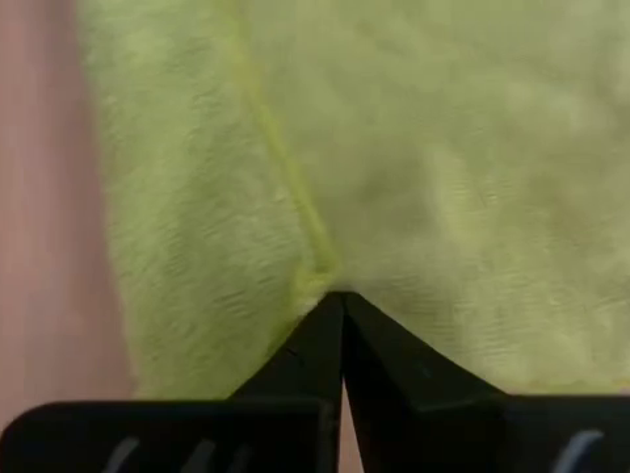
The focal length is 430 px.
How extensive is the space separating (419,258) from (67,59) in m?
0.124

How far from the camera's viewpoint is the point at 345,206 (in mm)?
123

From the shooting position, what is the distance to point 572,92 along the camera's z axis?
0.128 meters

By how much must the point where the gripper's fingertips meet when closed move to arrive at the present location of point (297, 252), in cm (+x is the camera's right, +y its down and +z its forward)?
(-1.2, -1.5, 1.0)

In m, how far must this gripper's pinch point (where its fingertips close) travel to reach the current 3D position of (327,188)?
0.036

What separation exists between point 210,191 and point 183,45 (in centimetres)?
4.7

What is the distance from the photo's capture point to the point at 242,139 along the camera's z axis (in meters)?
0.125

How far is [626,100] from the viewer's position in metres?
0.127

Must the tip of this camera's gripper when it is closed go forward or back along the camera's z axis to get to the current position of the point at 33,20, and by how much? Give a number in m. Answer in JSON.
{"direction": "forward", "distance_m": 0.026}

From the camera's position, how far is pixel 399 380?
0.206ft

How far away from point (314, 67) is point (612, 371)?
0.119m

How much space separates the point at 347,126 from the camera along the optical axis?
4.99 inches

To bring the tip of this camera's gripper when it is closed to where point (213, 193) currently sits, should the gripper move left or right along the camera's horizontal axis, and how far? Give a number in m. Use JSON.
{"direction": "left", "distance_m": 0.037}

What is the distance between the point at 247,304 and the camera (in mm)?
118

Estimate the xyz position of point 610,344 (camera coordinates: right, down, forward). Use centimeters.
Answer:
(8.0, 2.9, 11.7)

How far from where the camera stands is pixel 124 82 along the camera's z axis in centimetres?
12.6

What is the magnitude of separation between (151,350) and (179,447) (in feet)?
0.288

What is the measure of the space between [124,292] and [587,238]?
131 mm

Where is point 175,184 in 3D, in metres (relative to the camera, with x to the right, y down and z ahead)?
(-0.040, -0.015, 0.122)

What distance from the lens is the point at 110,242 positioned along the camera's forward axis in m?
0.120

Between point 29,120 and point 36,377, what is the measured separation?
7.7 centimetres

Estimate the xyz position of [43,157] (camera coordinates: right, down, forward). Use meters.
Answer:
(-0.083, -0.024, 0.126)
